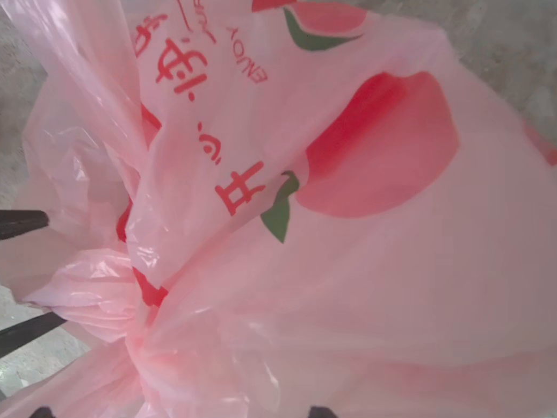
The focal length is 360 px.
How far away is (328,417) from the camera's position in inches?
3.65

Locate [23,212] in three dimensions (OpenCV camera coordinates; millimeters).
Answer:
(-125, 2, 153)

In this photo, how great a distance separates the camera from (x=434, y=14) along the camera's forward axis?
0.227 metres

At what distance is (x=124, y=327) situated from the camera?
0.160m

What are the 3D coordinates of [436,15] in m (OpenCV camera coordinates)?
(0.080, -0.097, 0.226)

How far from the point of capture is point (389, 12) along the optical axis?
9.03 inches

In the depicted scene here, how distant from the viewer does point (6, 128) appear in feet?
0.903

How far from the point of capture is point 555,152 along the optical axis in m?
0.212

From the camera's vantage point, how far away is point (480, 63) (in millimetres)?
223

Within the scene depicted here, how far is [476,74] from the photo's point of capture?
0.223m

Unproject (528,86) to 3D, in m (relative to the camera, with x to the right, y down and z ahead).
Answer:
(0.117, -0.057, 0.221)

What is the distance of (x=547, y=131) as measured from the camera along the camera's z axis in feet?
0.719
